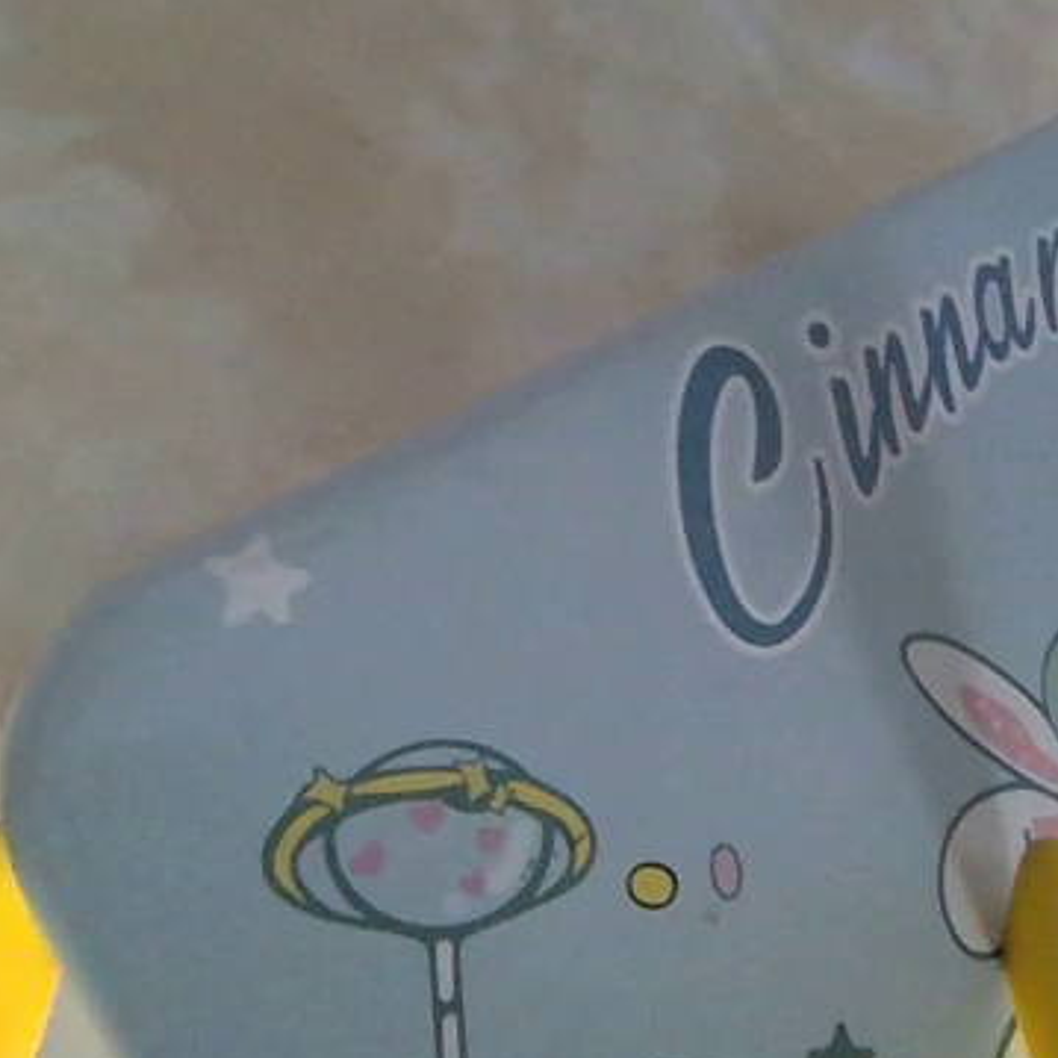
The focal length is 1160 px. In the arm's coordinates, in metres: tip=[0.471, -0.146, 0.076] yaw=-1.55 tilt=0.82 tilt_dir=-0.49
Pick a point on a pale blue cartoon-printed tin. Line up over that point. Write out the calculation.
Pale blue cartoon-printed tin: at (558, 794)
Spot straight below the gripper: (532, 895)
Gap right in the picture ~ -0.002 m
Gap up in the picture ~ 0.008 m
Picture right, in the arm's axes = (cos(yaw), sin(yaw)) = (cos(-1.55), sin(-1.55)) = (0.021, -1.000)
Picture up, in the arm's axes = (-sin(yaw), cos(yaw)) = (1.000, 0.021)
Move = gap right * picture right + gap up * picture up = -0.002 * (0.021, -1.000) + 0.008 * (1.000, 0.021) = (0.008, 0.002) m
New position = tip + move = (0.471, -0.146) + (0.008, 0.002) = (0.479, -0.144) m
Length of the move = sqrt(0.008**2 + 0.002**2) = 0.008 m
Lined up to begin with (within 0.02 m)? 0.008 < 0.02, so yes
